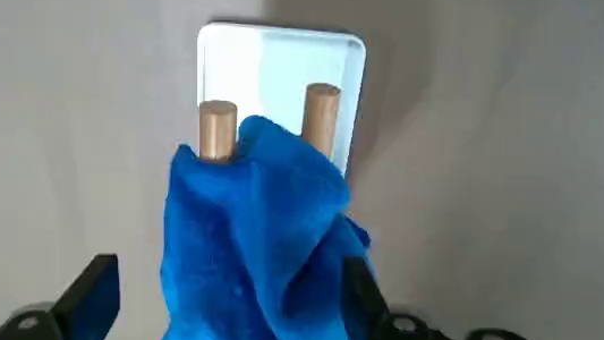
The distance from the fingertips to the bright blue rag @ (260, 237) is 0.6in.
